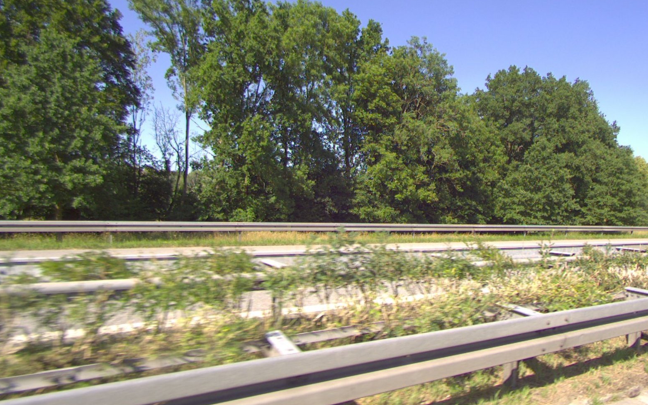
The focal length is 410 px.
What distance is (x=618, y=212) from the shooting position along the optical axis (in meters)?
50.9

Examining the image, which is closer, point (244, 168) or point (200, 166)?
point (200, 166)

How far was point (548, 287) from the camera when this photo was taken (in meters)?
3.52

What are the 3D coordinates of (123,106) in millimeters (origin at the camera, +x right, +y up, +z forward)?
(-15418, 7128, 32912)

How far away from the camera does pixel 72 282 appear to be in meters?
2.67

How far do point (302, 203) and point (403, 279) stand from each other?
3885 cm

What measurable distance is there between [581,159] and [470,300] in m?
59.5

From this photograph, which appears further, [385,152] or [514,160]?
[514,160]

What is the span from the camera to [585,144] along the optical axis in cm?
5373

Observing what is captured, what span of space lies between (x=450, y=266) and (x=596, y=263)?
6.92ft

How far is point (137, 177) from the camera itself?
44245 mm

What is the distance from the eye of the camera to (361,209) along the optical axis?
43515 millimetres

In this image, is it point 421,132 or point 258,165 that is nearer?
point 258,165

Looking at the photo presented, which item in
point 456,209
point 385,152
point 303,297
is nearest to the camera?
point 303,297

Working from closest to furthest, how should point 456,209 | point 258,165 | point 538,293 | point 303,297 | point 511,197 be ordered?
point 303,297 < point 538,293 < point 258,165 < point 511,197 < point 456,209

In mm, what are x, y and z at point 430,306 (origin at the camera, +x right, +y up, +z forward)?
(703, -660, 2628)

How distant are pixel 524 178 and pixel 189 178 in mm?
38856

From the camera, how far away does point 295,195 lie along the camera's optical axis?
139 feet

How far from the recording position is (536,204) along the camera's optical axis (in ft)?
154

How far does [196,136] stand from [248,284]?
39351mm

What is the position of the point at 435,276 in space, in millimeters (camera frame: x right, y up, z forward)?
(1013, -646, 3633)

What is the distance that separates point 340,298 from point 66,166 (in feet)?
77.5

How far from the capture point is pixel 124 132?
34.2 meters
